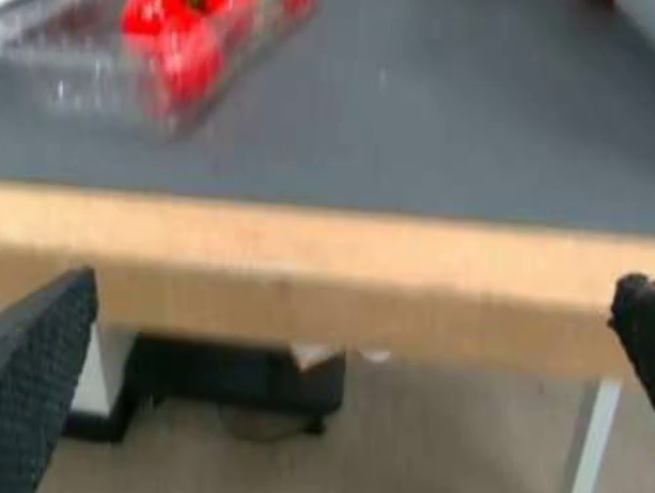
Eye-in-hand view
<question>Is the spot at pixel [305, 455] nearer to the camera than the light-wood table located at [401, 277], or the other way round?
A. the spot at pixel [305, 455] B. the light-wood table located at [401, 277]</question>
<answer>B</answer>
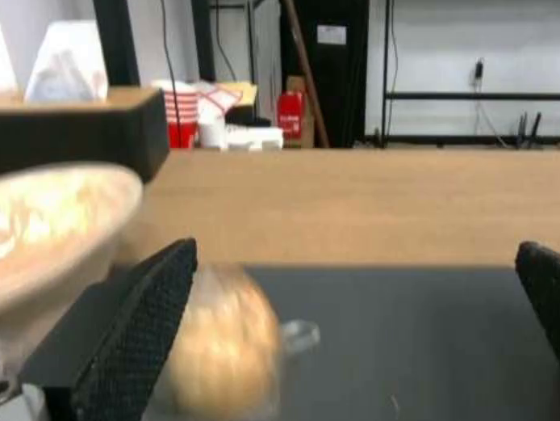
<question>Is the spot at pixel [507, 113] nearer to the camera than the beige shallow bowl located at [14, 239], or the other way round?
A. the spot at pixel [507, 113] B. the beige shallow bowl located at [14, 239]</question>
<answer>B</answer>
